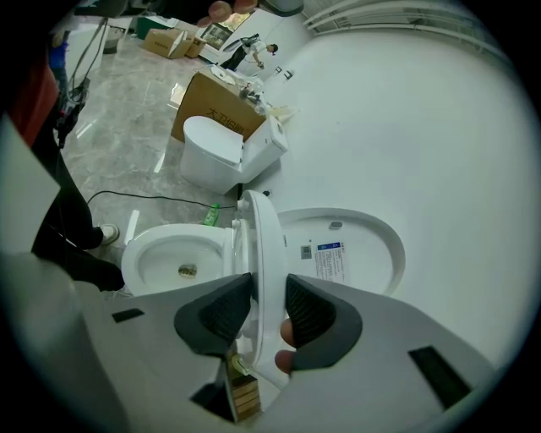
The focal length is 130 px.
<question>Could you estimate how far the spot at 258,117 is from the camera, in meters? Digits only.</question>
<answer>0.902</answer>
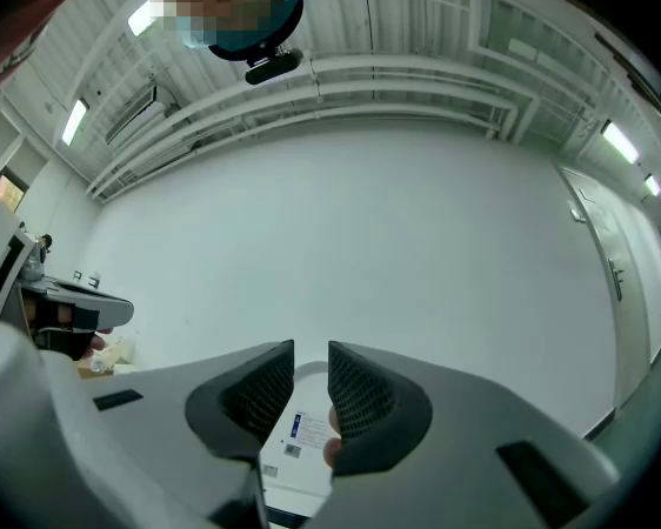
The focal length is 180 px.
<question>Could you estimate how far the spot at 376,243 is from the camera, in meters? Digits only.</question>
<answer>0.749</answer>
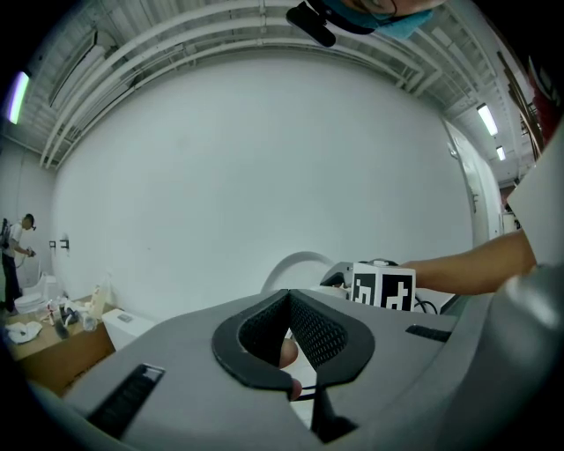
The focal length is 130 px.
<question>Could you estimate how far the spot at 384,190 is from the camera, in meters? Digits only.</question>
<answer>0.564</answer>
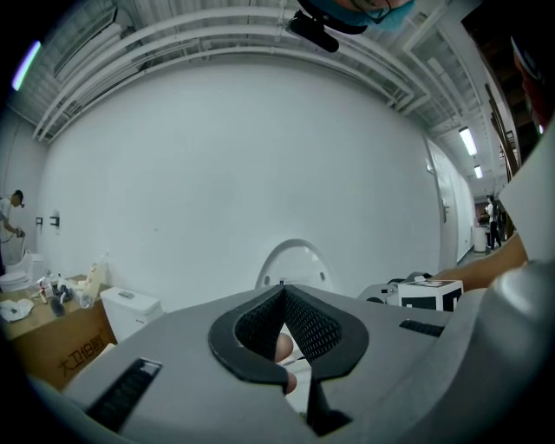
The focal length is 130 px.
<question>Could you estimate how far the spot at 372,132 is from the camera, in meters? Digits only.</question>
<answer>0.818</answer>
